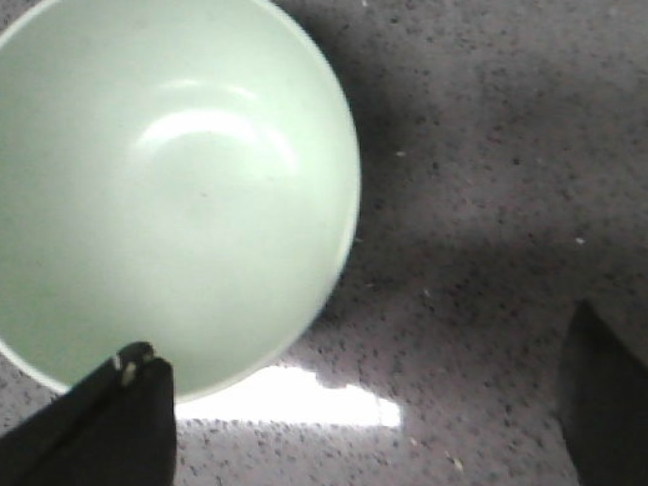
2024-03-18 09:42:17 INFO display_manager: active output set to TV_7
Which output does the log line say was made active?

The active output was set to TV_7.

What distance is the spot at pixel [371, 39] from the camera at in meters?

0.242m

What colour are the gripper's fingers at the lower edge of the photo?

Black

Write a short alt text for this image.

An empty light green bowl on a speckled stone-like surface, seen from a gripper's camera.

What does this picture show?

A pale green bowl sits on a speckled, shiny surface, with dark gripper fingers at the bottom corners of the view.

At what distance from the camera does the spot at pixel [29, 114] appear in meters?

0.221m

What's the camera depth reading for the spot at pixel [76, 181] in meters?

0.244m

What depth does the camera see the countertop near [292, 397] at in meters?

0.240m

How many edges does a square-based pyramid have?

Eight edges

